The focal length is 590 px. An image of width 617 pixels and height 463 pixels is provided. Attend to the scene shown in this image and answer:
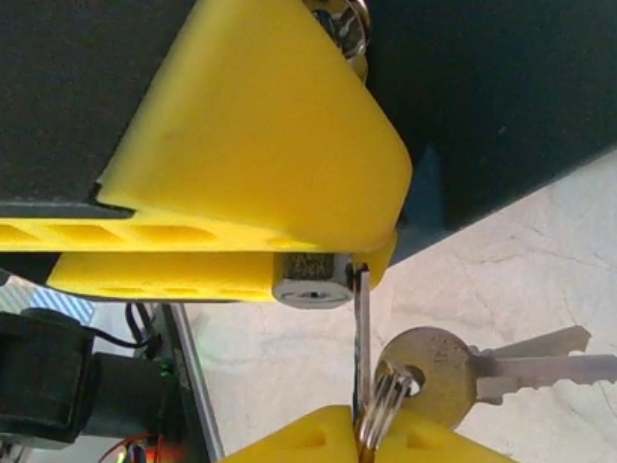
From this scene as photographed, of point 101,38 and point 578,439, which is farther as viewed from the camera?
point 578,439

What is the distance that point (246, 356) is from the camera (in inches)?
16.23

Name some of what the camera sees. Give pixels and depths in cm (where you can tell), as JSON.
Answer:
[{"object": "ring", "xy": [388, 395]}, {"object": "key", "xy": [362, 338]}, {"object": "padlock", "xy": [313, 284], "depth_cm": 9.2}]

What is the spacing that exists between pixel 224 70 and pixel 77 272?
2.54 inches

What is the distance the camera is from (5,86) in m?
0.064

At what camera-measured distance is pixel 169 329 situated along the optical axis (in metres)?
0.526

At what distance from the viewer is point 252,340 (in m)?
0.411

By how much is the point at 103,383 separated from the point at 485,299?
31.2cm

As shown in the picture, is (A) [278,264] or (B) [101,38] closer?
(B) [101,38]

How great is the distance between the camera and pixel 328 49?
0.239 ft

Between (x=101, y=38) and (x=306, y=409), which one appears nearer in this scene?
(x=101, y=38)

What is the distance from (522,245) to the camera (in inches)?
9.34

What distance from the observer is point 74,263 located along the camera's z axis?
115 millimetres

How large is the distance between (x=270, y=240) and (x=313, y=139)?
0.014m

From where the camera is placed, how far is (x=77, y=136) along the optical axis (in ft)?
0.211

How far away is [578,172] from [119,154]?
203mm

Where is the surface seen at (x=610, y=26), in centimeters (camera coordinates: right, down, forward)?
(3.7, -2.5, 7.0)

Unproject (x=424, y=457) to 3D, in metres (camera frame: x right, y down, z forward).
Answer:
(0.015, 0.029, 0.074)
